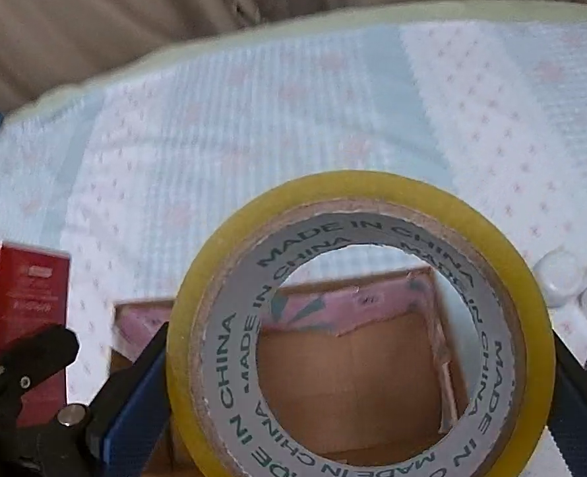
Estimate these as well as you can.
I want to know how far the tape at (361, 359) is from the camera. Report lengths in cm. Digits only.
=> 39.3
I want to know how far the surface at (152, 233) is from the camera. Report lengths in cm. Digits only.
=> 53.8
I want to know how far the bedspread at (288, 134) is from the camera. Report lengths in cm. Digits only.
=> 55.9
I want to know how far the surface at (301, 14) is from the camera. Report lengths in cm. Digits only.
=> 81.3
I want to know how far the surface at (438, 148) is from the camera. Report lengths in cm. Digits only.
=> 48.9
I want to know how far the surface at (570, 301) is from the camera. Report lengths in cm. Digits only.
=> 36.3
